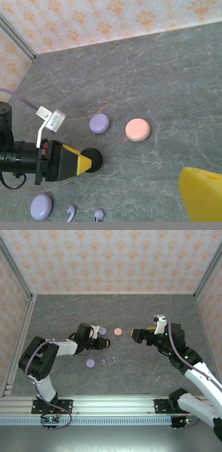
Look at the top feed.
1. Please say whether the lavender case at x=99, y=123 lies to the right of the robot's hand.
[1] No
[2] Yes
2
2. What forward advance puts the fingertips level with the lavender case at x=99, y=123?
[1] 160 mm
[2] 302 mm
2
